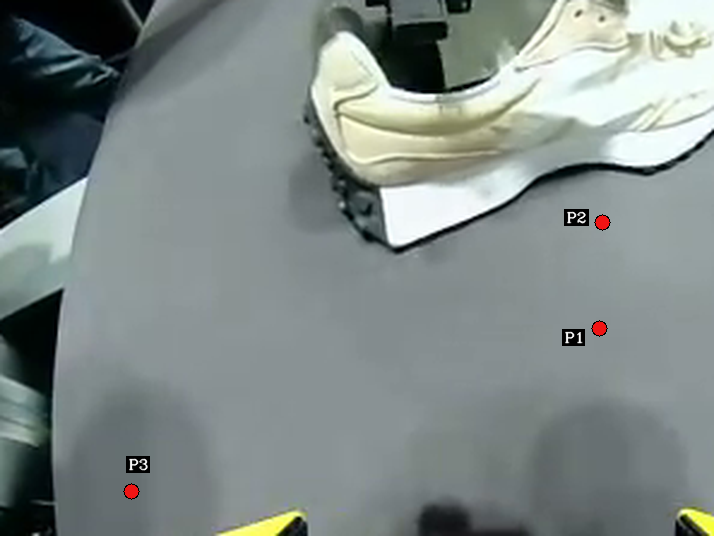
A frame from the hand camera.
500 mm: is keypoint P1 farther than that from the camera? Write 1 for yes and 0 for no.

0

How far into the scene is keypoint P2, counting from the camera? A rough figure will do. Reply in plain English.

It's about 251 mm away.

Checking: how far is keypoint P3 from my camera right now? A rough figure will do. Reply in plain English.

263 mm.

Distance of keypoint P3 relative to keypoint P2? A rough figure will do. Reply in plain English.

312 mm or so.

